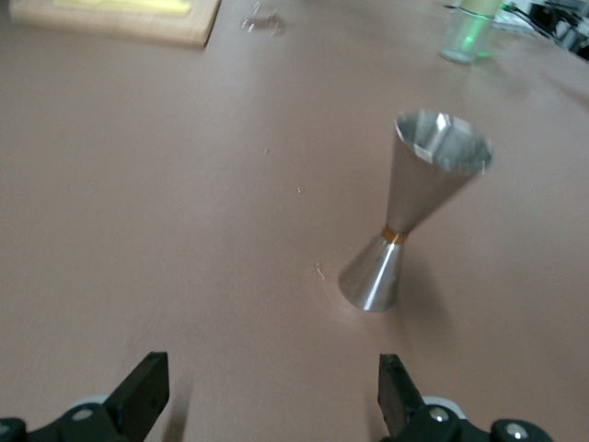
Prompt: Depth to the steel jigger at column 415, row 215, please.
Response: 0.178 meters

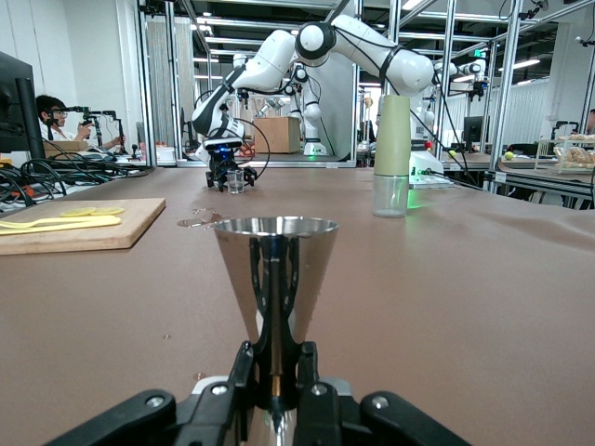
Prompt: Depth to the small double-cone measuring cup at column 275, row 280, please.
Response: 0.111 meters

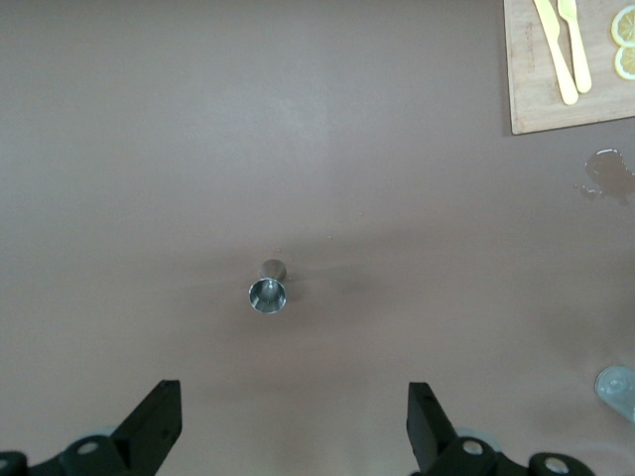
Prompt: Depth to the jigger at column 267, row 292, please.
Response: 0.516 meters

